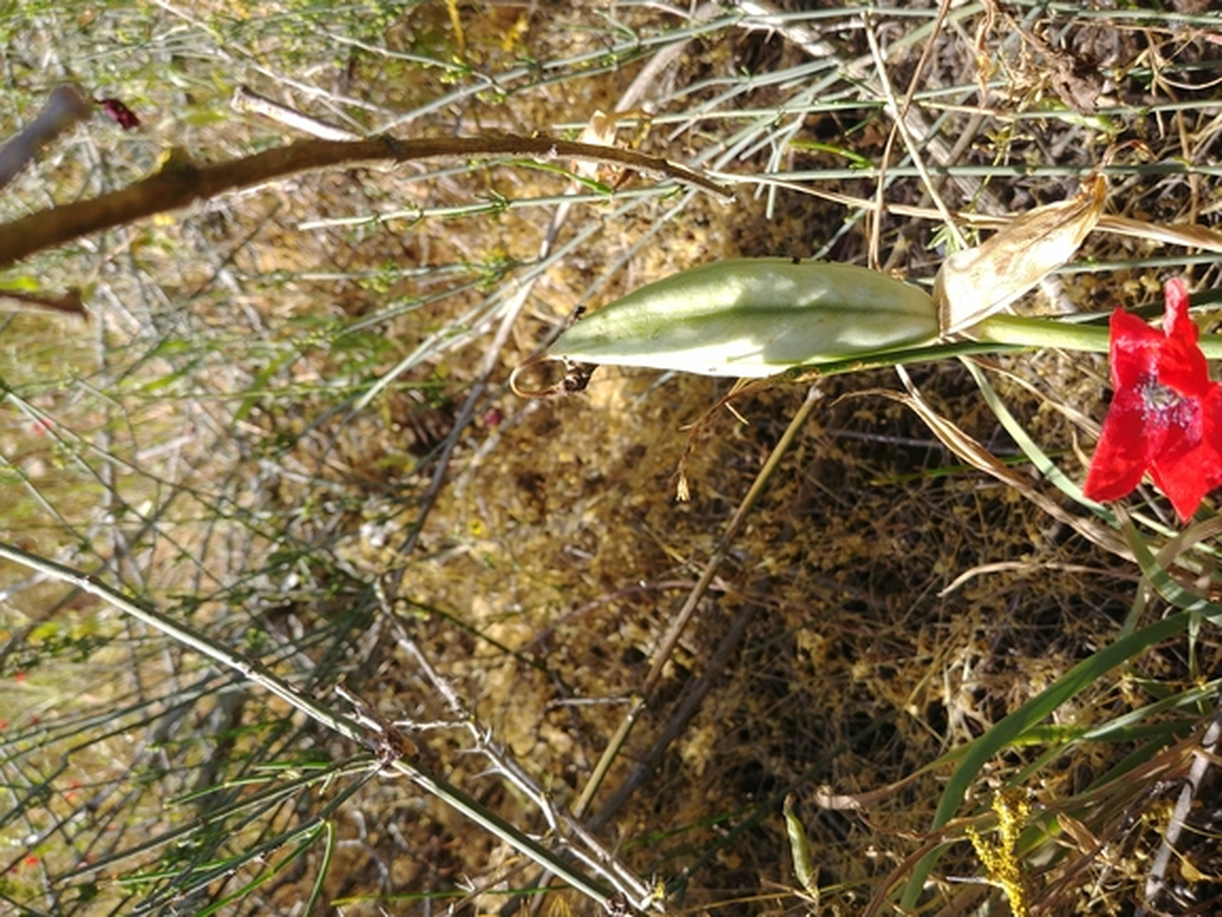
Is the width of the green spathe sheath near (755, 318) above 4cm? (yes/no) no
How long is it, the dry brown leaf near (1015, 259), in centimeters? It comes to about 3.9cm.
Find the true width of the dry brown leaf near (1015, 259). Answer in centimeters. I'd estimate 1.2cm.
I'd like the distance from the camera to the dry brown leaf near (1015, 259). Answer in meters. Estimated at 0.330m.
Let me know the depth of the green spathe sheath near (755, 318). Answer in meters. It's 0.335m away.
